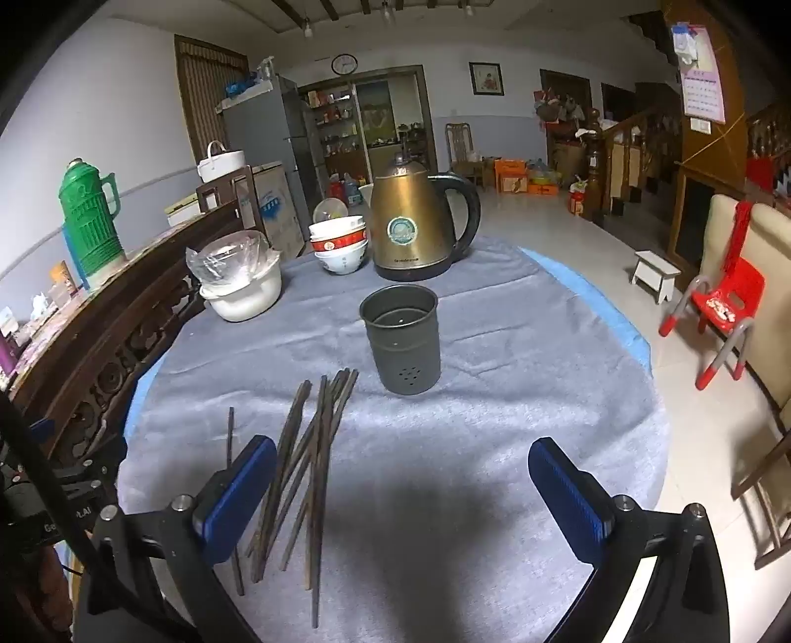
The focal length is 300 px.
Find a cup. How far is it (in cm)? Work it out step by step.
Pixel: (405, 362)
Endpoints: (397, 284), (402, 394)
Size in pixels = √((402 - 397)² + (394 - 284)²) = 110 px
Physical size ≈ 12.4 cm
Distance = focal length × physical size / size in pixels = 300 × 12.4 / 110 = 33.8 cm
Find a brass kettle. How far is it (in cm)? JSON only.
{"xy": [410, 219], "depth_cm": 48.7}
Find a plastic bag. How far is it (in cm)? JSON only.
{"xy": [229, 262], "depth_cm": 46.9}
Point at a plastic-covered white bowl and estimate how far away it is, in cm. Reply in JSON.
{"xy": [240, 304], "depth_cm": 51.5}
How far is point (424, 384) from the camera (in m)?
0.339
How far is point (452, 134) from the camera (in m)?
3.581
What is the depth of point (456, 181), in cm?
47.7
